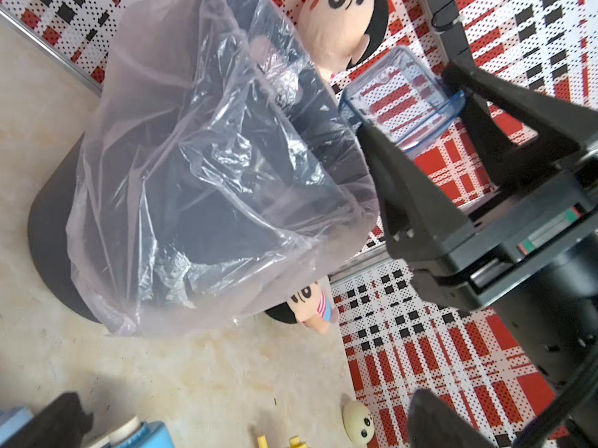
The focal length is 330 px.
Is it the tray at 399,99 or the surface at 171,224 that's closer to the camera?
That's the surface at 171,224.
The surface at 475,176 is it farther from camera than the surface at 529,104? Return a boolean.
True
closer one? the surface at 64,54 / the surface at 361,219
The nearer one is the surface at 361,219.
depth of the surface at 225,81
I'd estimate 0.169 meters.
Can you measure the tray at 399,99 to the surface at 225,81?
Just about 0.106 meters.
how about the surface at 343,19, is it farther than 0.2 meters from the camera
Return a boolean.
True
